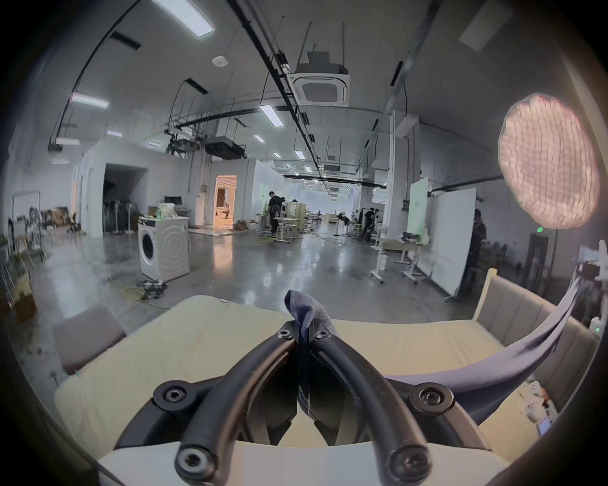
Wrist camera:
Input: How far away does point [309, 257] sit from the point where this was shot, in feet? Leave out the unit.
Output: 13.7
Input: Estimate the distance between the camera and point [372, 173]. (in feet) Leave out the unit.
Output: 23.0
Input: depth from camera for point [204, 259]
(in feet) Leave out the unit.
Output: 10.6
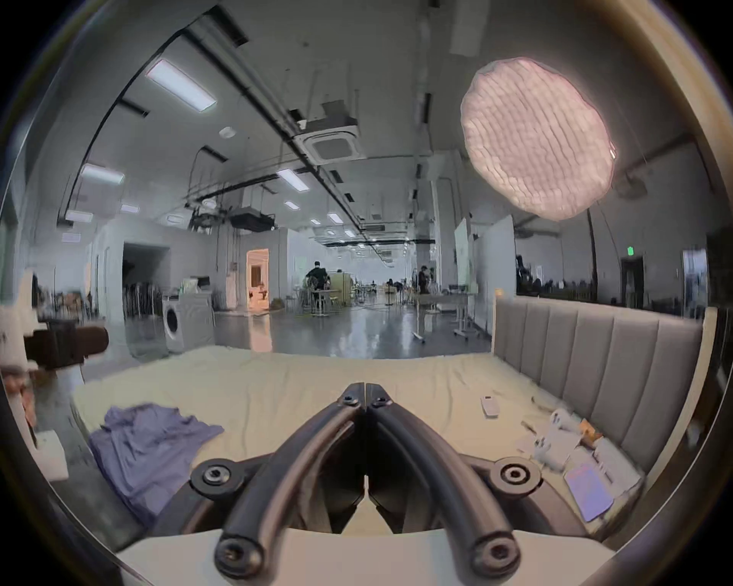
Input: How far away does point [527, 354] sit from the point where this was shot, in feet? Leave out the unit.
Output: 2.5
Input: Estimate the distance between the camera and point [241, 254]. (in feet) Leave out the unit.
Output: 24.3
Input: depth from camera for point [244, 407]
(in feet) Leave out the unit.
Output: 2.0
